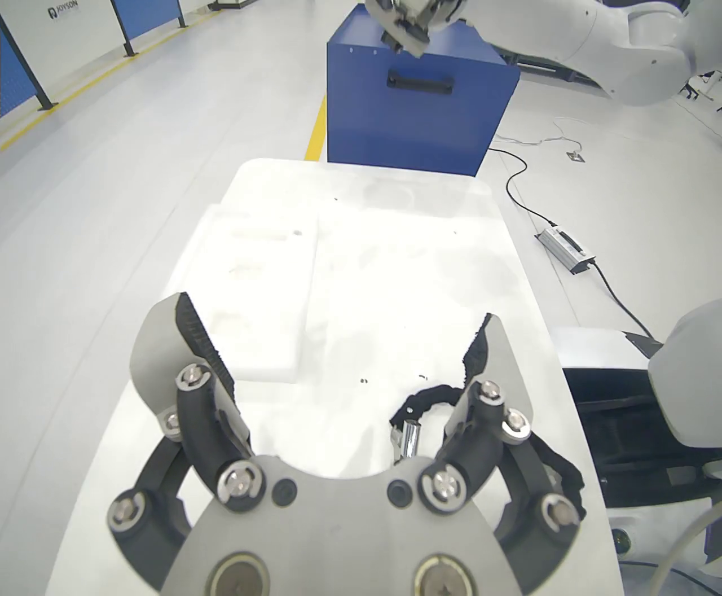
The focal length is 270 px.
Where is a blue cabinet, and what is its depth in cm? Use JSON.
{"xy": [419, 108], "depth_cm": 59.4}
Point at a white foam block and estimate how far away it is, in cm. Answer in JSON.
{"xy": [255, 281], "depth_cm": 40.4}
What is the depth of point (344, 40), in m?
0.553
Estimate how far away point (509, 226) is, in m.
1.502
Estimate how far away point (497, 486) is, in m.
0.294
